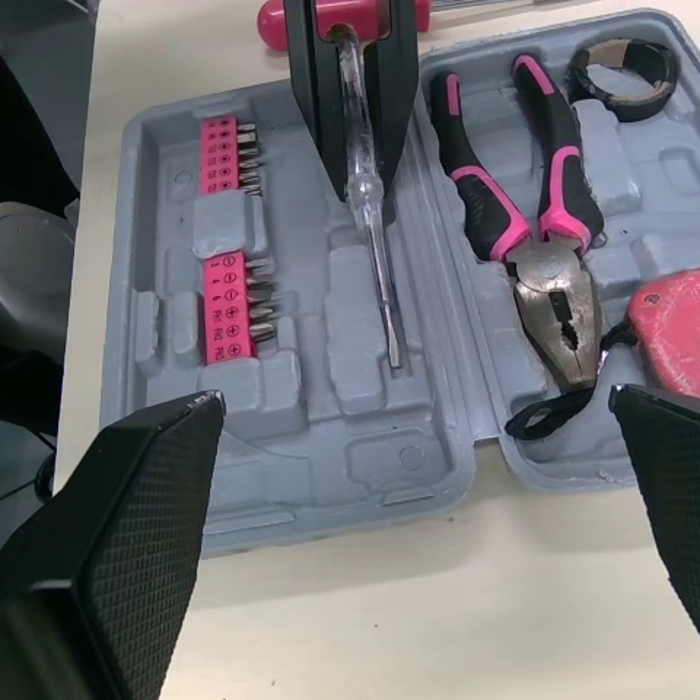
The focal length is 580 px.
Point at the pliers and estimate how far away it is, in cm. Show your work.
Pixel: (553, 285)
Edges: (470, 243), (597, 207)
Size in pixels = √((597 − 470)² + (243 − 207)²) = 132 px
Physical size ≈ 4.7 cm
Distance = focal length × physical size / size in pixels = 580 × 4.7 / 132 = 20.7 cm
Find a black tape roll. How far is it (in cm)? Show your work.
Pixel: (654, 61)
Edges: (568, 80), (677, 80)
Size in pixels = 677 − 568 = 109 px
Physical size ≈ 4.3 cm
Distance = focal length × physical size / size in pixels = 580 × 4.3 / 109 = 22.9 cm
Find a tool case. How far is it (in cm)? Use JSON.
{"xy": [339, 441], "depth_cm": 19.2}
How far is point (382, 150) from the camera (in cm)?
19.9
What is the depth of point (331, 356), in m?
0.20
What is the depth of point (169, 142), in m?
0.26
